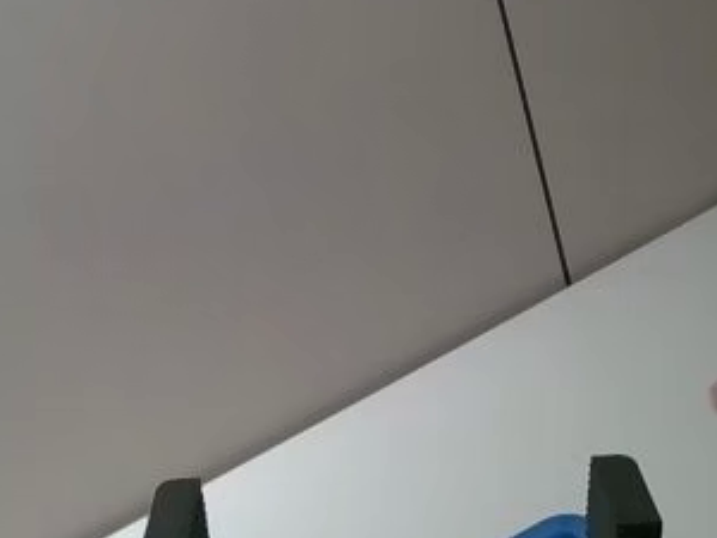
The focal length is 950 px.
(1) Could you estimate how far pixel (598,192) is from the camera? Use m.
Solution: 0.678 m
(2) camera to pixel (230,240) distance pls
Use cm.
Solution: 55.4 cm
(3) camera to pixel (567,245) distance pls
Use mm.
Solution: 677 mm
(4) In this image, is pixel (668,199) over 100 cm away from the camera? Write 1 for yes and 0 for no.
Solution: 0
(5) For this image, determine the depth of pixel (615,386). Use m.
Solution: 0.544 m
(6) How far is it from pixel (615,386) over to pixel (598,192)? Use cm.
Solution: 18.3 cm
